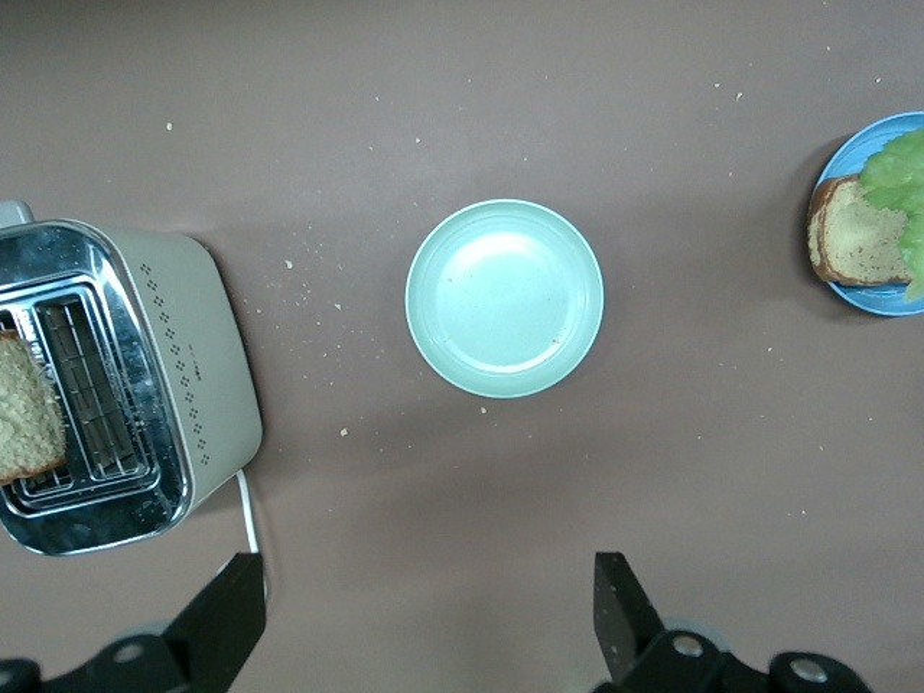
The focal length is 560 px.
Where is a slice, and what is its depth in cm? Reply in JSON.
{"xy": [855, 251], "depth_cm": 54.1}
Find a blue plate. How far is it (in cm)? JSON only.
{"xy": [506, 282], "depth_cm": 57.3}
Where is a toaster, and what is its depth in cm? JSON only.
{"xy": [123, 316], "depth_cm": 40.2}
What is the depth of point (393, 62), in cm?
54.7
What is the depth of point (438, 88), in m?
0.551
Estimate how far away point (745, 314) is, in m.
0.586
